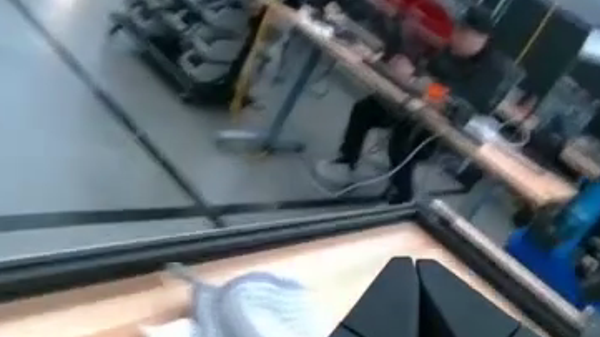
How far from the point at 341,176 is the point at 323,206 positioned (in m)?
0.379

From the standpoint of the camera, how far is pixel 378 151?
318.1 cm

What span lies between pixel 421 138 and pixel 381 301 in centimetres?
269.7

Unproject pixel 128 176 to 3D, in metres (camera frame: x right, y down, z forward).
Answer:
(-0.687, 0.037, 2.291)

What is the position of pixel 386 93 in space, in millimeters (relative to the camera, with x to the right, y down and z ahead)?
(379, -323, 2324)

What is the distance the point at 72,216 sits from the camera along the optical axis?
6.260 ft

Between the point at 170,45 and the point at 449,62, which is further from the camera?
the point at 170,45

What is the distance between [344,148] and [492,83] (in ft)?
3.133

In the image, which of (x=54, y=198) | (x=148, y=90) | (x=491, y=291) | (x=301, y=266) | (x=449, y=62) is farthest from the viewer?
(x=148, y=90)

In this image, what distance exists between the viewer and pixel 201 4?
10.303 feet

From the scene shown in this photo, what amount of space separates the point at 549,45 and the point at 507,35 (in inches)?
14.18

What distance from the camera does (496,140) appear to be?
7.994 ft

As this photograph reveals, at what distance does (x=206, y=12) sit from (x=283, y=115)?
2.300 feet

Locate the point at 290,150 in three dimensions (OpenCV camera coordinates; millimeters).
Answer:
(-51, -110, 3381)

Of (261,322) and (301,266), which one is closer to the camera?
(261,322)

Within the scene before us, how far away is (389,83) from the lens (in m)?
2.347

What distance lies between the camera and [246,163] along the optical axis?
294.1cm

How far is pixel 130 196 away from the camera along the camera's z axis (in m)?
2.166

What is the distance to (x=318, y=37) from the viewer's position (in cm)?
252.1

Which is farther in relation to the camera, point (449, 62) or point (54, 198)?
point (449, 62)

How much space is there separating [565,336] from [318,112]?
3580 millimetres

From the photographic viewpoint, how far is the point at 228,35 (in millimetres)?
3148

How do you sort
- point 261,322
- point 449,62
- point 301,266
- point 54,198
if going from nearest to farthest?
point 261,322, point 301,266, point 54,198, point 449,62
